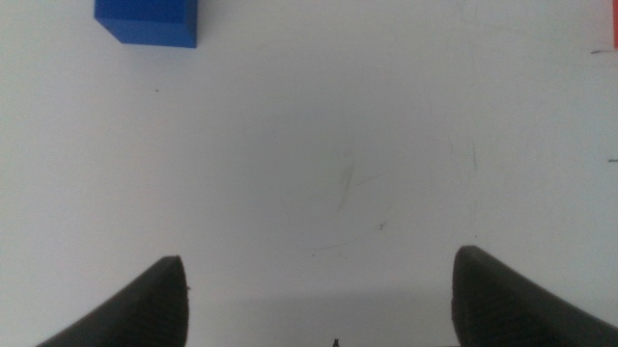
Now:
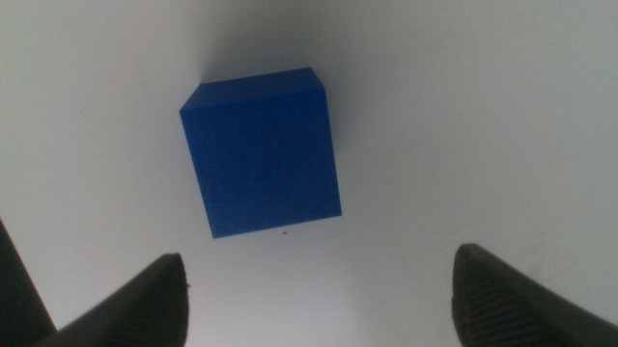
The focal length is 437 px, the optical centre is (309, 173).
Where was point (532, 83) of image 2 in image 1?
[330, 23]
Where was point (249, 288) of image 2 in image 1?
[109, 125]
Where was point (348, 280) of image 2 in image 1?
[185, 137]
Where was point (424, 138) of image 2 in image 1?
[255, 41]
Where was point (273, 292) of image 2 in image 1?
[127, 133]
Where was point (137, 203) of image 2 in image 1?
[49, 38]
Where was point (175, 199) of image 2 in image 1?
[75, 40]
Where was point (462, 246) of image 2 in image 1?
on the gripper
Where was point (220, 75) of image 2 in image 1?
out of view
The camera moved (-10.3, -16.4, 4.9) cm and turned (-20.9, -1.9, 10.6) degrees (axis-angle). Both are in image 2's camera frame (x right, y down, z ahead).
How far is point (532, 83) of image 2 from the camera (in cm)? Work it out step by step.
In image 1: (330, 23)
Lens distortion: small
Corrected for the turn = (330, 23) rotated by (20.9, 1.9, -10.6) degrees = (300, -194)
Parallax in y = -194 - 83 = -277 px
Pixels from centre = -194 - 173 = -367 px
Depth = (focal length * move down - pixels from centre * move ahead) / parallax = (437 * (-16.4) - (-367) * 4.9) / (-277) = (-7166.8 - (-1798.3)) / (-277) = -5368.5 / (-277) = 19.4 cm
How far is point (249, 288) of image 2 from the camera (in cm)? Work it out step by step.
In image 1: (109, 125)
Lens distortion: small
Corrected for the turn = (109, 125) rotated by (20.9, 1.9, -10.6) degrees = (86, -6)
Parallax in y = -6 - 288 = -294 px
Pixels from centre = -6 - 173 = -179 px
Depth = (focal length * move down - pixels from centre * move ahead) / parallax = (437 * (-16.4) - (-179) * 4.9) / (-294) = (-7166.8 - (-877.1)) / (-294) = -6289.7 / (-294) = 21.4 cm
